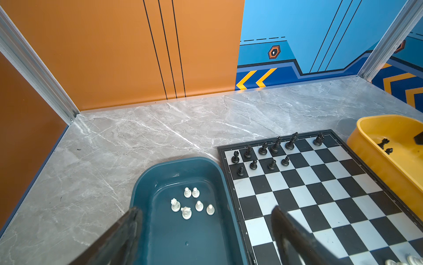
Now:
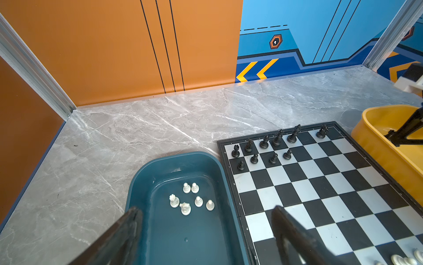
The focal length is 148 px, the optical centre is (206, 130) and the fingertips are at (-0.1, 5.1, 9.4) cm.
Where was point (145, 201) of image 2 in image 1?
[147, 205]
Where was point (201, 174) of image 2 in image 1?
[202, 179]
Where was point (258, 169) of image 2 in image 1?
[257, 174]
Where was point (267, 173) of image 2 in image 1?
[266, 179]
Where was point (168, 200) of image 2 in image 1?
[170, 204]
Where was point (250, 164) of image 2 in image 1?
[249, 170]
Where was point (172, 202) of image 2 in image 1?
[174, 206]
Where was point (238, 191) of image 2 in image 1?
[238, 196]
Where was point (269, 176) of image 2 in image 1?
[268, 182]
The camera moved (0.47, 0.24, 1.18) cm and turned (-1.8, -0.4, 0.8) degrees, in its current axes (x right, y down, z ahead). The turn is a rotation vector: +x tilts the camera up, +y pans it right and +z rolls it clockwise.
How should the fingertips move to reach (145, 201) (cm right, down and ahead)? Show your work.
In image 1: (147, 205)
Lens distortion: small
Corrected for the turn = (147, 205) rotated by (1.8, 0.4, -0.8) degrees = (150, 200)
Parallax in x = 150 - 145 = 5 px, too small to triangulate
Estimated depth: about 28.4 cm
Right of the camera: about -11.7 cm
Down from the camera: about 12.9 cm
From the fingertips = (right, down, depth) - fingertips = (-11.7, 12.9, 28.4) - (-0.1, 5.1, 9.4) = (-11.6, 7.8, 19.0) cm
Between the fingers? no
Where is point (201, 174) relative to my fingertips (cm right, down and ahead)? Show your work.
In image 1: (202, 179)
Lens distortion: small
Corrected for the turn = (202, 179) rotated by (1.8, 0.4, -0.8) degrees = (204, 174)
Parallax in x = 204 - 201 = 3 px, too small to triangulate
Estimated depth: about 31.8 cm
Right of the camera: about -0.9 cm
Down from the camera: about 8.9 cm
From the fingertips = (right, down, depth) - fingertips = (-0.9, 8.9, 31.8) - (-0.1, 5.1, 9.4) = (-0.8, 3.8, 22.4) cm
Between the fingers? no
